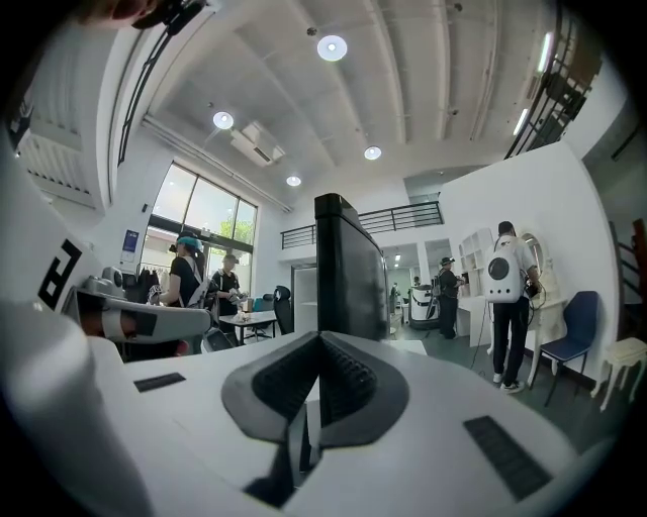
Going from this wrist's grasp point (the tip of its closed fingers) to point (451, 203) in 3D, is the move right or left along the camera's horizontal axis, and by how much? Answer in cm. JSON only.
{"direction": "right", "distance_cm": 330.4}

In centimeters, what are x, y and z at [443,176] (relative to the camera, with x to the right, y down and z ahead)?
(436.2, -291.1, 428.8)

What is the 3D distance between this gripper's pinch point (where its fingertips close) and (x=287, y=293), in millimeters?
1681

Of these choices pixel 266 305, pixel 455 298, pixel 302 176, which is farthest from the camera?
pixel 302 176

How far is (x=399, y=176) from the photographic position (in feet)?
15.798

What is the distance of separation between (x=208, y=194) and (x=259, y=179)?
1947 mm

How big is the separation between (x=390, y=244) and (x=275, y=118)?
5380mm

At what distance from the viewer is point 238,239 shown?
16.361 ft

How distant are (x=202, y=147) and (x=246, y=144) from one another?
129.8 cm

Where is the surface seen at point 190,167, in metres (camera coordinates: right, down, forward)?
(-3.879, -2.650, 3.286)

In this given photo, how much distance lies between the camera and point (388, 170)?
4.987 metres

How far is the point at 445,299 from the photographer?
269.3 cm

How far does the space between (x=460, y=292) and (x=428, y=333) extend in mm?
1271

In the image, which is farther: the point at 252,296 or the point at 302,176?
the point at 302,176

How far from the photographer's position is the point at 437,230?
3998 millimetres

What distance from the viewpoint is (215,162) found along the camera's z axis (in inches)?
142.70

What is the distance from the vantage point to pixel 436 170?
4205 millimetres

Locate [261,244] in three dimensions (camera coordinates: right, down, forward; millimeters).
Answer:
(-2284, -449, 5509)

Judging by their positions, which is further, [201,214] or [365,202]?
[365,202]

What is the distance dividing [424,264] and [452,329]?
2.109 m

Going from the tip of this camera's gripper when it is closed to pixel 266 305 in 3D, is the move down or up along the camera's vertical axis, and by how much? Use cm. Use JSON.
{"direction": "down", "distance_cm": 113.7}

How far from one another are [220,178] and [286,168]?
2.573 meters

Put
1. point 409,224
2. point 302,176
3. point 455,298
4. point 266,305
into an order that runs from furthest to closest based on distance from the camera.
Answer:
point 302,176, point 409,224, point 266,305, point 455,298

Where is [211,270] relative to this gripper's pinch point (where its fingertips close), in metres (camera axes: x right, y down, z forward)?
(-3.302, 0.347, 3.900)

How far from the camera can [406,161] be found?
15.364ft

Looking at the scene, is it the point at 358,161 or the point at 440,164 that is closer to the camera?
the point at 440,164

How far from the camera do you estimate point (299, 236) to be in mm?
6209
